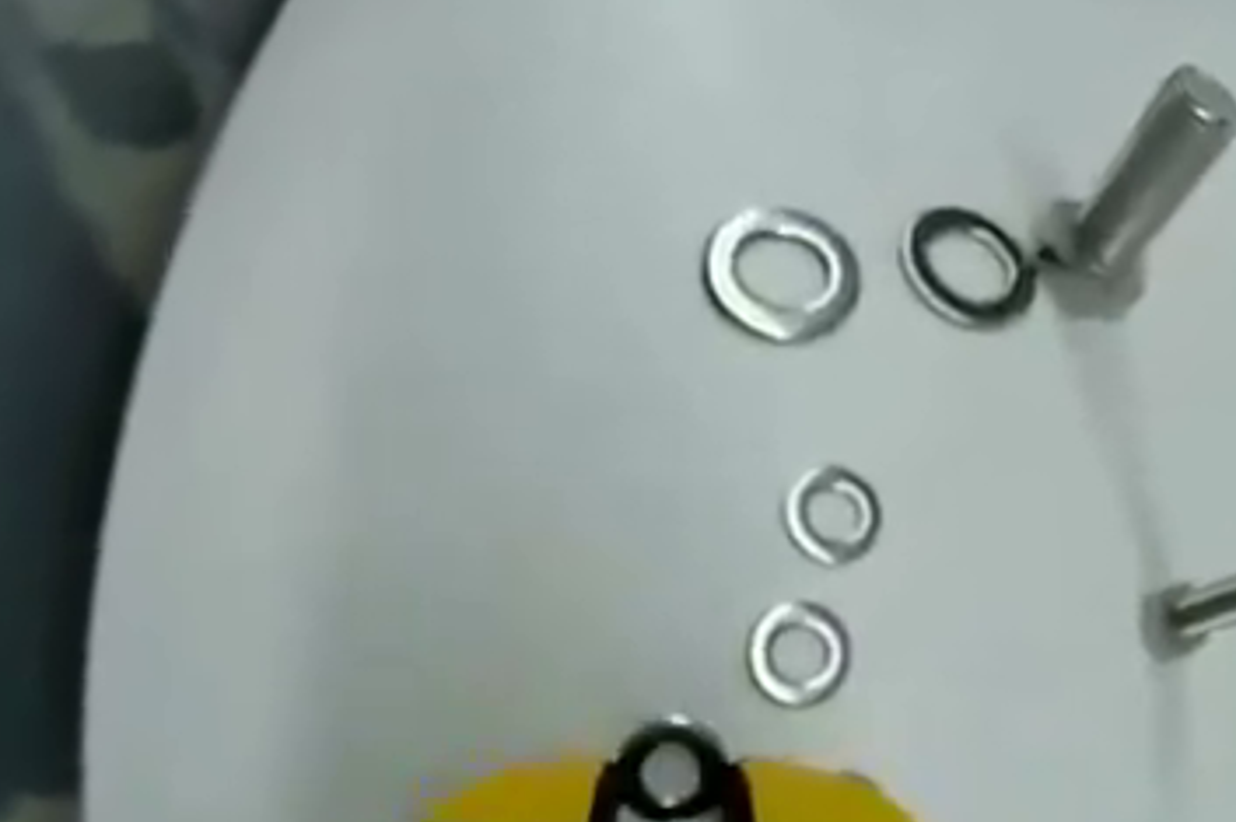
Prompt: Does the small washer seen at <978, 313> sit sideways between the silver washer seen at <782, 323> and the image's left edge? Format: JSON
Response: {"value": "no"}

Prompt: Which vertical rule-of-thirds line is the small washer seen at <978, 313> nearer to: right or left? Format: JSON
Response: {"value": "right"}

